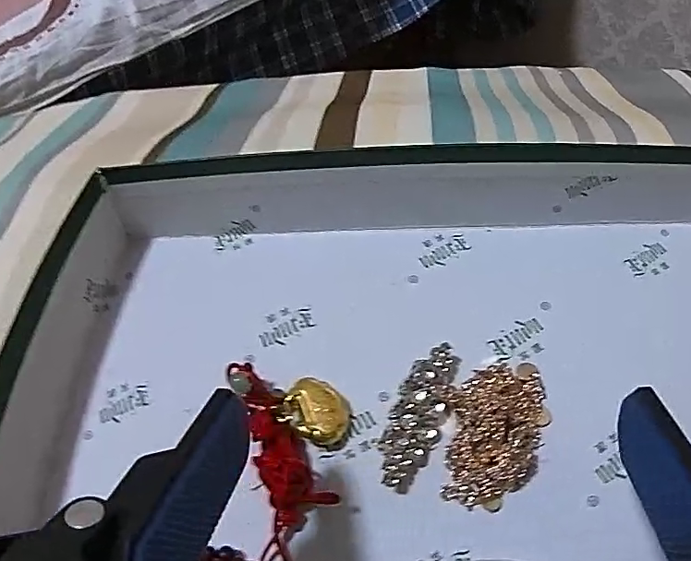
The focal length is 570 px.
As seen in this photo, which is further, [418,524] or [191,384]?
[191,384]

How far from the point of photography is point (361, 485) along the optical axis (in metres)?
0.145

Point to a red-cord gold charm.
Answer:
[306,420]

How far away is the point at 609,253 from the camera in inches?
7.09

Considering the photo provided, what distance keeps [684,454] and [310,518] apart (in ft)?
0.313

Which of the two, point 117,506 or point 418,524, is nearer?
point 117,506

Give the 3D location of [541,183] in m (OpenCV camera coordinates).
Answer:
(0.065, -0.032, 0.179)

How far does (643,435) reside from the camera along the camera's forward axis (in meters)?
0.093

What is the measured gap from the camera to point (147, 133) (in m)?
0.284

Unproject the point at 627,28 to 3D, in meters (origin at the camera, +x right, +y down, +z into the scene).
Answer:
(0.420, -0.387, 0.727)

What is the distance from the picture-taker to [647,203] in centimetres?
17.9

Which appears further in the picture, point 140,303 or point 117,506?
point 140,303

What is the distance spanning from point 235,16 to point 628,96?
1.301 feet

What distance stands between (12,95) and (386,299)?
15.69 inches

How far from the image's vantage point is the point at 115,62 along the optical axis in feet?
1.482

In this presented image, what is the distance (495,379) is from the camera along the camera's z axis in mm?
158

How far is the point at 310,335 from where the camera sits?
0.582 feet

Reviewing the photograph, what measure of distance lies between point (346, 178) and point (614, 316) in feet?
0.321
